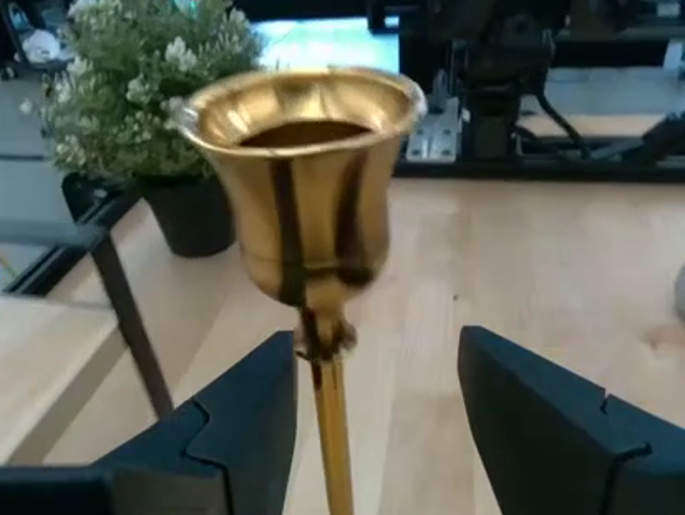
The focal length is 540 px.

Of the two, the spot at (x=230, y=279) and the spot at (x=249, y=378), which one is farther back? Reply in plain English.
The spot at (x=230, y=279), by depth.
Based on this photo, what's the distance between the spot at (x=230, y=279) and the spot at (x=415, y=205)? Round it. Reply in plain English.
Approximately 8 inches.
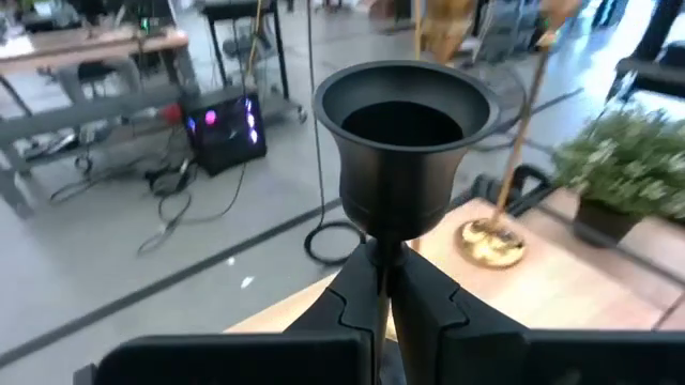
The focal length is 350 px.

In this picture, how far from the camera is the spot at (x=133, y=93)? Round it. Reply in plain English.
86 inches.
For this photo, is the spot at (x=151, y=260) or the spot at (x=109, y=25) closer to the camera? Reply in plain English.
The closer one is the spot at (x=151, y=260).
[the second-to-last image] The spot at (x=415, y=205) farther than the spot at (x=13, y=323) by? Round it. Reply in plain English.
Close to 14 inches.
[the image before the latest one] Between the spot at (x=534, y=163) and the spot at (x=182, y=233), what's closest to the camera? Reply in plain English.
The spot at (x=182, y=233).
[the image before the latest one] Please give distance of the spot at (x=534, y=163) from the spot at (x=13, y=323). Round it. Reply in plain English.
Around 19 inches, point to point.
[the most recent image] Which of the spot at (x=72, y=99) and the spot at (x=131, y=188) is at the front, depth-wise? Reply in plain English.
Pretty sure it's the spot at (x=131, y=188).
